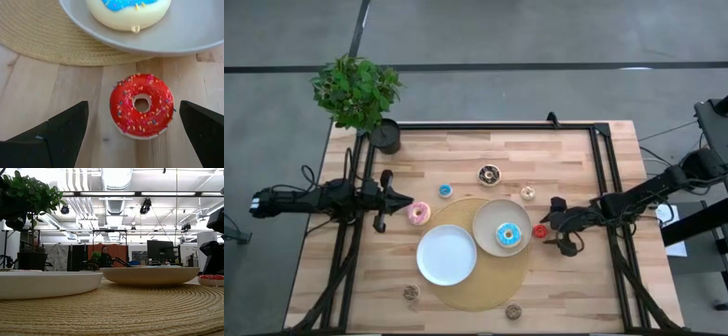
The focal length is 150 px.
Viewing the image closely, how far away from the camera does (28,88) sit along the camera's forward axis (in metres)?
0.143

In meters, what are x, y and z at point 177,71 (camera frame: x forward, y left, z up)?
(0.134, -0.060, 0.012)

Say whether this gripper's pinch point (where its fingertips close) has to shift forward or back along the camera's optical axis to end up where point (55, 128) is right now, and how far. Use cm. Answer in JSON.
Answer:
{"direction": "back", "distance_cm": 4.1}

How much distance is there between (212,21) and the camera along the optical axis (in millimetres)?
140

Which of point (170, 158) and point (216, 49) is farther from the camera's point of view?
point (216, 49)

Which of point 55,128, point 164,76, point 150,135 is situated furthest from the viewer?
point 164,76

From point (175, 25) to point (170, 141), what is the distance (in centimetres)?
10.9

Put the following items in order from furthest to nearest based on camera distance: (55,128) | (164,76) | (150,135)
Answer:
(164,76)
(150,135)
(55,128)

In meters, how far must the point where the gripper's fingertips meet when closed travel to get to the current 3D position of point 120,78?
0.040

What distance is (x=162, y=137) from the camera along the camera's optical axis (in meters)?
0.113

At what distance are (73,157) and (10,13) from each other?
185 mm

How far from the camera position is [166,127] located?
10.2cm

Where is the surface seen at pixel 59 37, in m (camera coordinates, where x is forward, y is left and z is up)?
(0.161, 0.053, 0.049)

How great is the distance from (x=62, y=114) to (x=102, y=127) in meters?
0.047

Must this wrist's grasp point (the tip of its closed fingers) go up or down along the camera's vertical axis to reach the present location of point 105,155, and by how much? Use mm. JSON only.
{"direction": "down", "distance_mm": 35}

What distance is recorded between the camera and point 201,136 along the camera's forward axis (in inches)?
3.11

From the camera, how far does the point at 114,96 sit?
112 millimetres

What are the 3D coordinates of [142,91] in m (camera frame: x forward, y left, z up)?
(0.113, -0.023, -0.006)

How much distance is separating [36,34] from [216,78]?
0.184 m

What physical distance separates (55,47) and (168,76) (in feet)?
0.370

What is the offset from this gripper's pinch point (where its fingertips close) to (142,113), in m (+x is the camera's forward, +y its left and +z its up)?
(-0.003, -0.002, -0.002)

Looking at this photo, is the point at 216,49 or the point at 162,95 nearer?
the point at 162,95

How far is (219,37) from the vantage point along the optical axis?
11.8 cm

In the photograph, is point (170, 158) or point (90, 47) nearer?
point (170, 158)

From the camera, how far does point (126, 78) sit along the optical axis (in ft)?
0.382

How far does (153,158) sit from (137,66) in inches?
3.09

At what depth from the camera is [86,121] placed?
102mm
